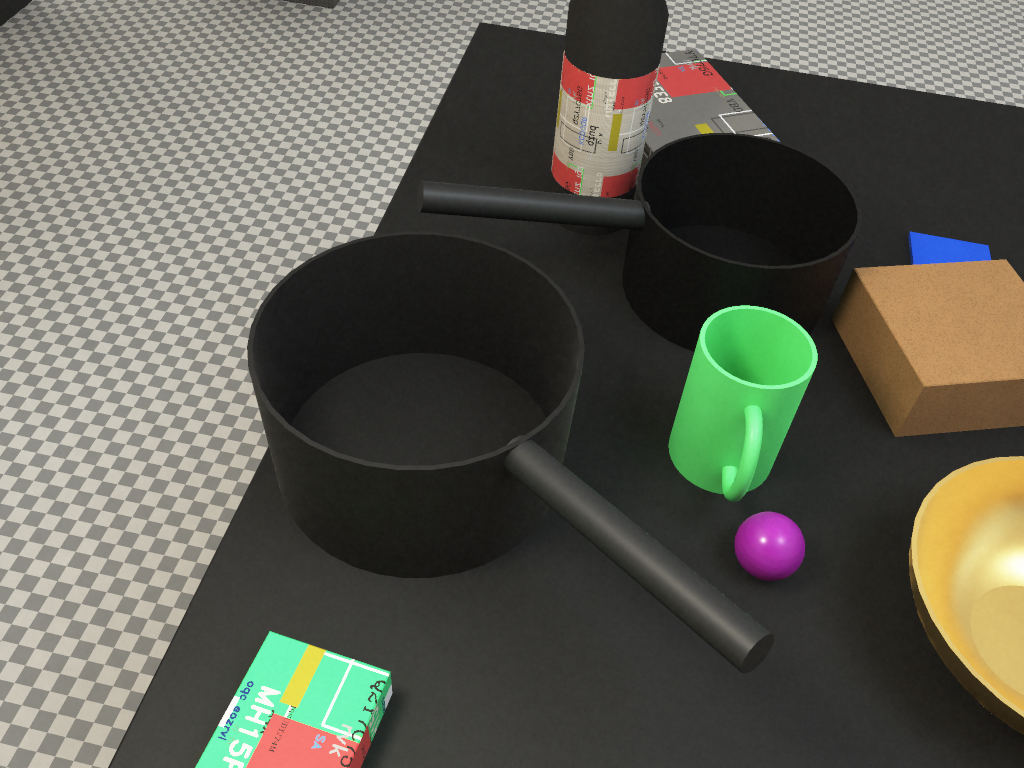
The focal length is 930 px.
[request] is the ball located at (769, 546) more distant from the lens than the pot located at (442, 393)
Reply YES or NO.
[reply] NO
[request] Camera distance of pixel (817, 243), in cm? A rough figure will do. Number only.
[reply] 77
[request] How far away from the viewer does pixel (217, 118) sit, in cm? A rough figure will do. Number only.
[reply] 217
[request] Quick one: depth of the box located at (938, 343), in cm? A rough figure will do. Number only.
[reply] 67
[request] i need the depth for pixel (617, 344)
I need it in cm. A rough figure will do. Number only.
[reply] 73
[request] Using depth, how far is the box located at (938, 343) from the ball located at (769, 546), in cm? A rough figure will do. Number only.
[reply] 22
